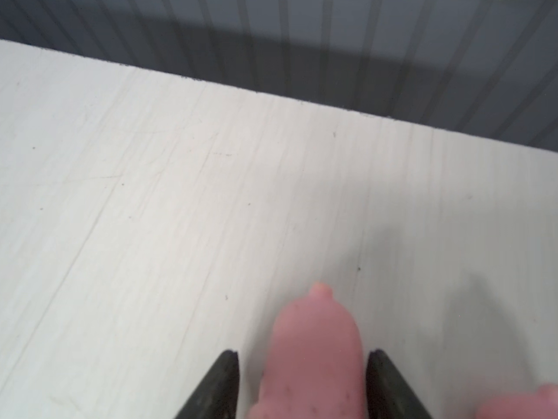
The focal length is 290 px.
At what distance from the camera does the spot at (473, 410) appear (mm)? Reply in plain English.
That's 93 mm.

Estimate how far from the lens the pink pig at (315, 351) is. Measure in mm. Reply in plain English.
I'd say 80 mm.

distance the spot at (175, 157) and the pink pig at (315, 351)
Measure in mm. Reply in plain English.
Approximately 103 mm.

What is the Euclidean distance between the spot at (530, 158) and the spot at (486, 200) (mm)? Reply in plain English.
Looks like 33 mm.

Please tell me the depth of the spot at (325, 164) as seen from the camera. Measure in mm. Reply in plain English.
About 134 mm.

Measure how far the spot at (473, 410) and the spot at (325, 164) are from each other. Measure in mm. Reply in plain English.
approx 101 mm

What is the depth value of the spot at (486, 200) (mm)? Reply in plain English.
I'd estimate 120 mm.

